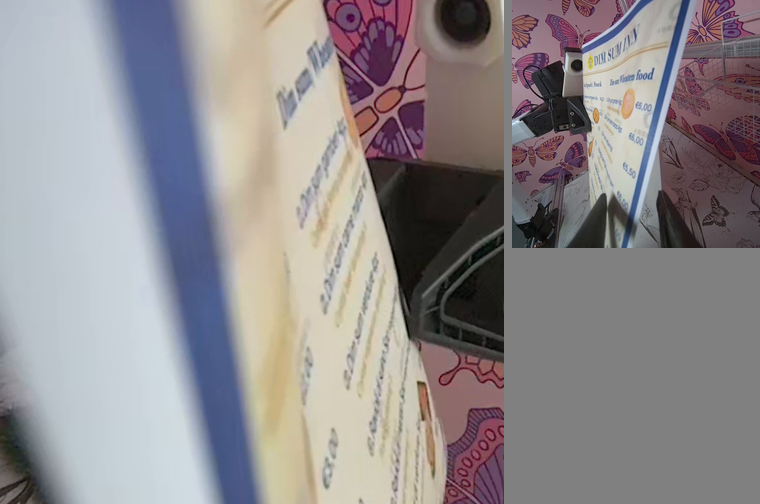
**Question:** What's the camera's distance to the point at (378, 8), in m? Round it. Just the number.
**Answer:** 0.67

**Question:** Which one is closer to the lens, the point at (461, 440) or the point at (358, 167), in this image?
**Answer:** point at (358, 167)

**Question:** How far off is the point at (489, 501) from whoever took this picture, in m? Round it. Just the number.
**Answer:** 0.75

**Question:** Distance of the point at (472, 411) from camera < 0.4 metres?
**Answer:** no

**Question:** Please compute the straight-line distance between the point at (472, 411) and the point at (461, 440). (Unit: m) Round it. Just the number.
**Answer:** 0.04

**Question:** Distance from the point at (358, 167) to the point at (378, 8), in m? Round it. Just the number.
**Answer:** 0.55

